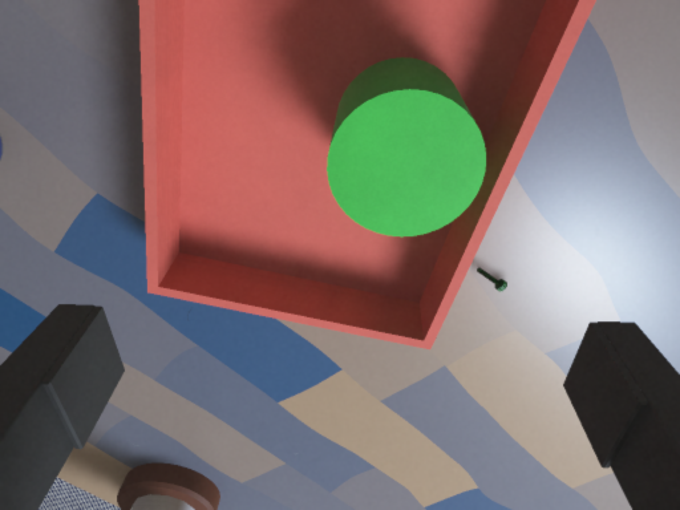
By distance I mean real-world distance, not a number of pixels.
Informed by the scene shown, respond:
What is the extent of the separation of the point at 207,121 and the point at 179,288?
3.52 inches

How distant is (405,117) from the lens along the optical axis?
0.168 meters

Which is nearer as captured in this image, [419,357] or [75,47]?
[75,47]

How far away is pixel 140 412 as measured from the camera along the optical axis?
371mm

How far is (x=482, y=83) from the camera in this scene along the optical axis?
21.0 cm

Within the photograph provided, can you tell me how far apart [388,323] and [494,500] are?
0.847ft

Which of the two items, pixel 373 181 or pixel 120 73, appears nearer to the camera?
pixel 373 181

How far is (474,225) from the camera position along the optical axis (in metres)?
0.217

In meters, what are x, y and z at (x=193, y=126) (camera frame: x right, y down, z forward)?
(-0.073, -0.064, 0.230)

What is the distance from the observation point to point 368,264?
0.271 m

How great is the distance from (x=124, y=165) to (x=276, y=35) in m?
0.110

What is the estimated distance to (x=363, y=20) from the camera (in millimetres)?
199

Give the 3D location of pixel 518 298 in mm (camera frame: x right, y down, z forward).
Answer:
(109, 26, 282)

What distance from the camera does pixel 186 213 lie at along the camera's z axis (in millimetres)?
259

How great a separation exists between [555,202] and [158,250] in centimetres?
20.8

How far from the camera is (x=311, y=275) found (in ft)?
0.913

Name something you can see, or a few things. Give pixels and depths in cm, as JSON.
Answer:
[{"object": "tray", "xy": [271, 136], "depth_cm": 23.0}, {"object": "bolt", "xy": [498, 283], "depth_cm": 27.1}, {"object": "cylinder", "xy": [404, 149], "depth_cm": 17.5}]

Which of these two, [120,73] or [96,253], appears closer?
[120,73]
